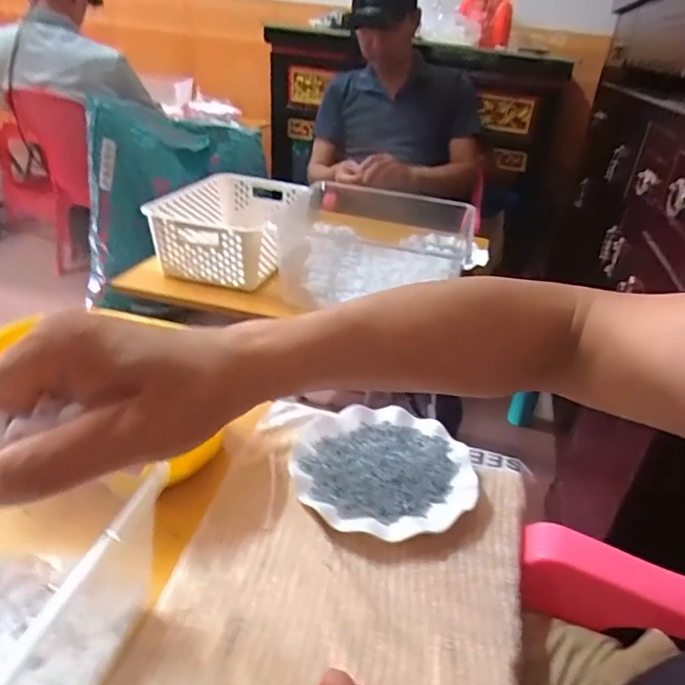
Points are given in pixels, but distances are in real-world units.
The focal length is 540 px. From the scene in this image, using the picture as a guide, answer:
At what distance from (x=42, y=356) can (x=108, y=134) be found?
4.866ft

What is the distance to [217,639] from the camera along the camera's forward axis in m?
0.388

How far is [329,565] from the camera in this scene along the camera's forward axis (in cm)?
44.1

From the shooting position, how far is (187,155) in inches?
62.20

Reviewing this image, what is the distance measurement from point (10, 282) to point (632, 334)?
2296mm

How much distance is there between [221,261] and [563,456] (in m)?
0.755

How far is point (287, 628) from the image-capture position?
397mm

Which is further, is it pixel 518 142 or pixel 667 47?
pixel 518 142

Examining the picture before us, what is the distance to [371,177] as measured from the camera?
4.642 ft

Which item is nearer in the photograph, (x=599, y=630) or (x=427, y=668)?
(x=427, y=668)

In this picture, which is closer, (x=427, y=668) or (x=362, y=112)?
(x=427, y=668)

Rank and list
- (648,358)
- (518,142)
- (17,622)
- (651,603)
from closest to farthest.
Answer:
(648,358) → (17,622) → (651,603) → (518,142)

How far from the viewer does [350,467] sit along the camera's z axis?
21.36 inches

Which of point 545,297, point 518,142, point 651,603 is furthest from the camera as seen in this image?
point 518,142

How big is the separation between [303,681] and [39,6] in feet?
6.518

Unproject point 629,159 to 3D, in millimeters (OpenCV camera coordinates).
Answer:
(654, -414, 1199)

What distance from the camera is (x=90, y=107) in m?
1.488

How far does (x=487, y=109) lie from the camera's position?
1.767 metres

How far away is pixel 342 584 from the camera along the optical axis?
429 mm

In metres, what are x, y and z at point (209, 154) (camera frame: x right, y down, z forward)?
(-0.385, -0.546, 1.637)

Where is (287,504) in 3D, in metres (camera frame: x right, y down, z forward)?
(-0.049, 0.151, 0.494)

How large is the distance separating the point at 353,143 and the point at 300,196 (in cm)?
75.3

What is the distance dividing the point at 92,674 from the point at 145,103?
171.8 centimetres
